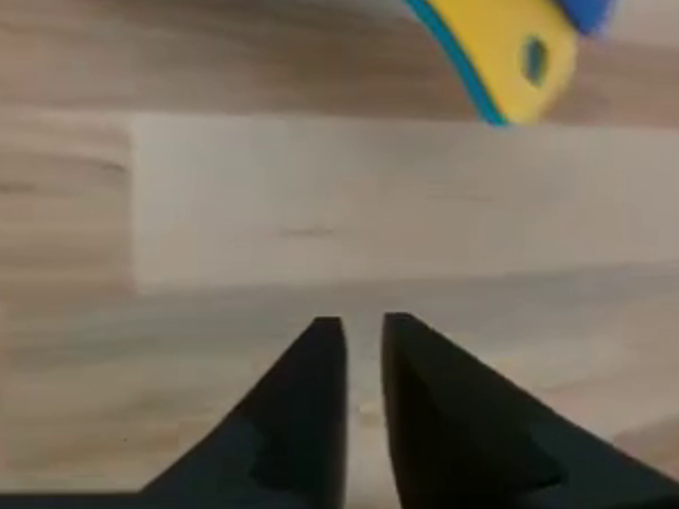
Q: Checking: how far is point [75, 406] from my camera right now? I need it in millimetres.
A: 172
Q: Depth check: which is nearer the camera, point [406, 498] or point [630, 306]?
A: point [406, 498]
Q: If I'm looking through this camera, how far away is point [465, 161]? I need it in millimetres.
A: 222
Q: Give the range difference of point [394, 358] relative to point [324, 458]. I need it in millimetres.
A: 28
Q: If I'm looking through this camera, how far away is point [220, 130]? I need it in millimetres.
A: 189
